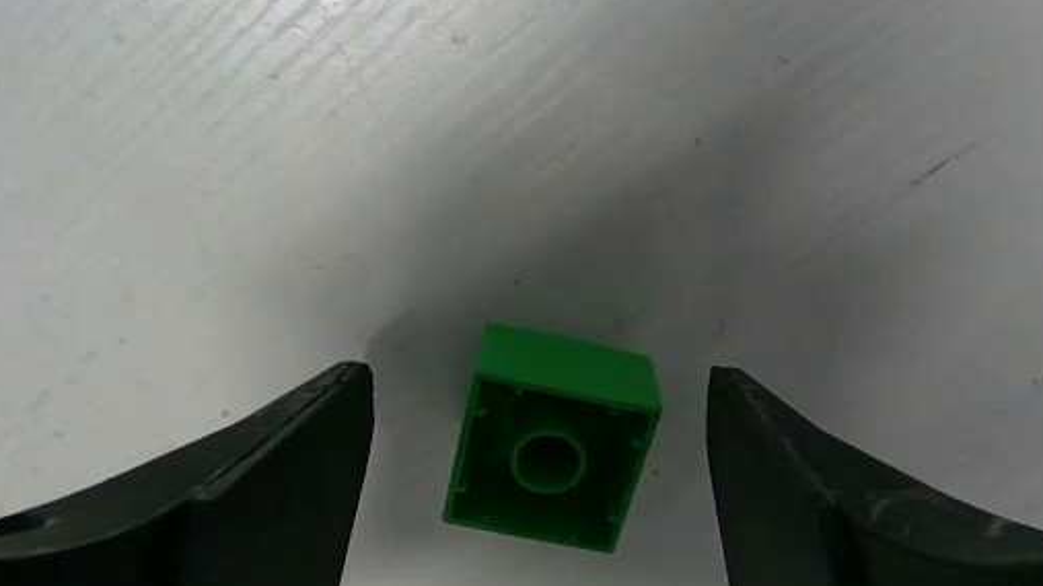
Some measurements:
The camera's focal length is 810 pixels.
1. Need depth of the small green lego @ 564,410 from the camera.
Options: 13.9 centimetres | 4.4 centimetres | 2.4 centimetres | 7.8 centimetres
13.9 centimetres
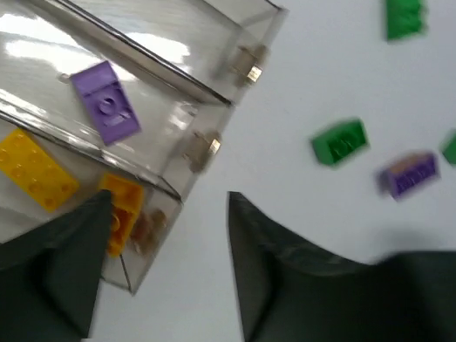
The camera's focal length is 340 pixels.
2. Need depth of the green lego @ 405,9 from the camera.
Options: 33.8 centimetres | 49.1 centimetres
33.8 centimetres
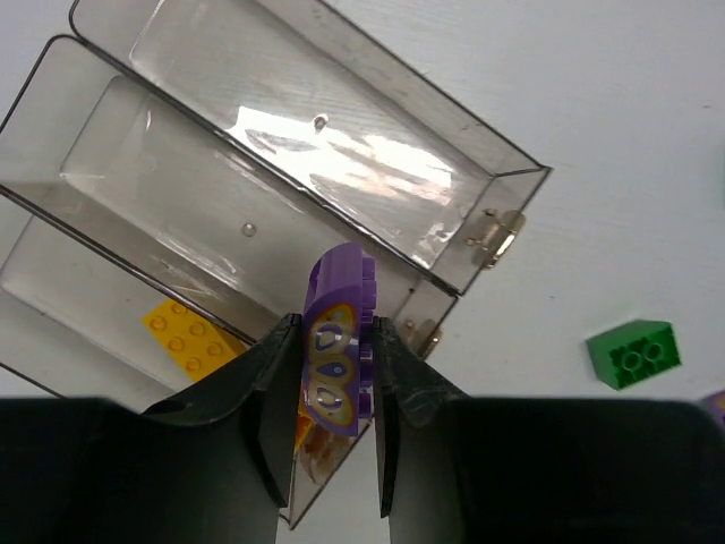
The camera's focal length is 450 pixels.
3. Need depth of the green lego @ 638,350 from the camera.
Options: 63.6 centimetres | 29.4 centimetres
29.4 centimetres
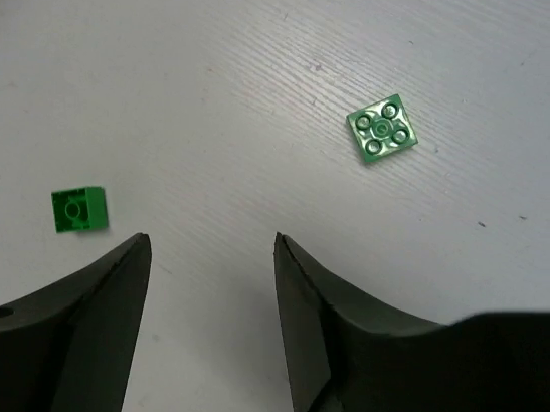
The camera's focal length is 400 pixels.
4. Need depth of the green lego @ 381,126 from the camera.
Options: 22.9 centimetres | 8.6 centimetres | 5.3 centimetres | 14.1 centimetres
22.9 centimetres
